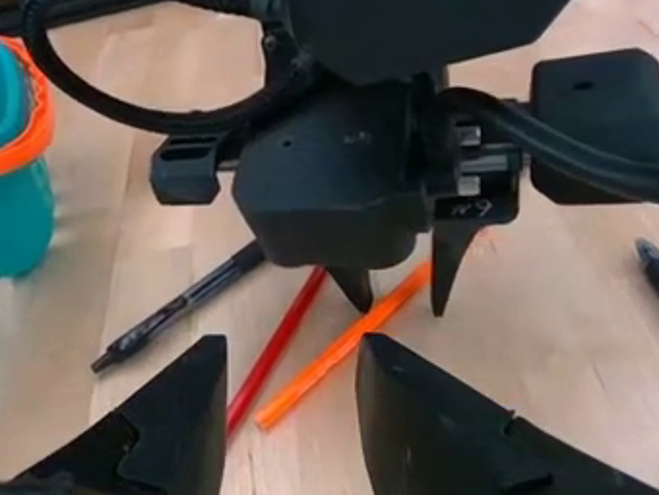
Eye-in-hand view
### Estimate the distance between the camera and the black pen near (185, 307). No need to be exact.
31 cm

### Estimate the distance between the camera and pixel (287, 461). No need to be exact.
25 cm

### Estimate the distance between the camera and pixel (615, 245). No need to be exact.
32 cm

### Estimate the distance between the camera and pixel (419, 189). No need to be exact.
18 cm

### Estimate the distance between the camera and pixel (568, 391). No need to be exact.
26 cm

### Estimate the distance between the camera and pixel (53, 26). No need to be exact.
60 cm

